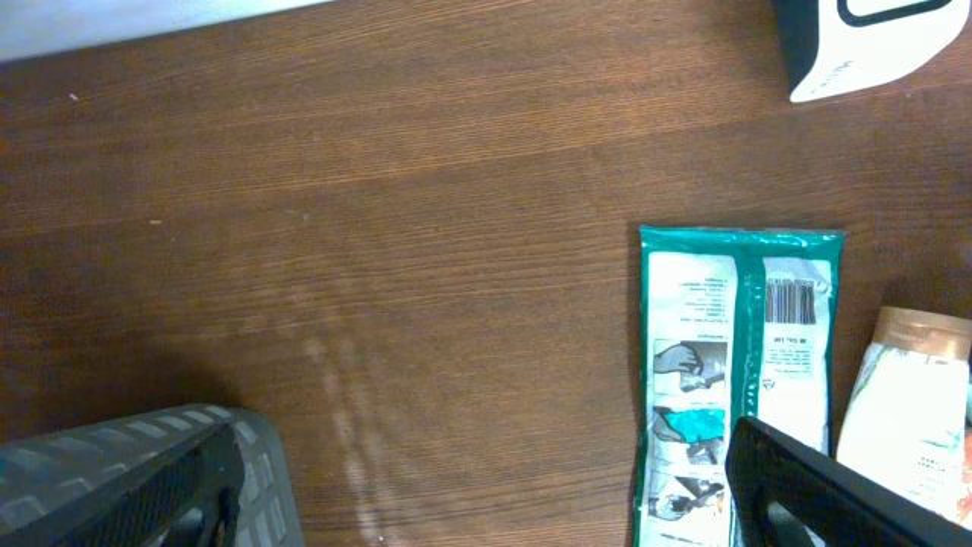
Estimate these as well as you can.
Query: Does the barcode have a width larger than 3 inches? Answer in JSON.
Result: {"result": false}
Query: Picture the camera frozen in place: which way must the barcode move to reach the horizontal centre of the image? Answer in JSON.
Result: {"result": "left"}
